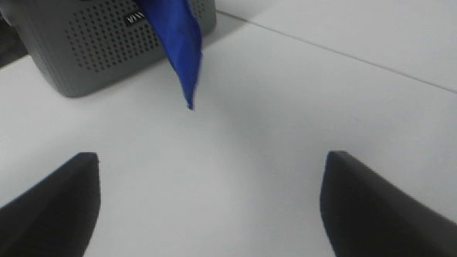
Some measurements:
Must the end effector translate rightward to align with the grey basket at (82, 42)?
No
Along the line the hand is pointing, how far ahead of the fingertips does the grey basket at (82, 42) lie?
14.8 in
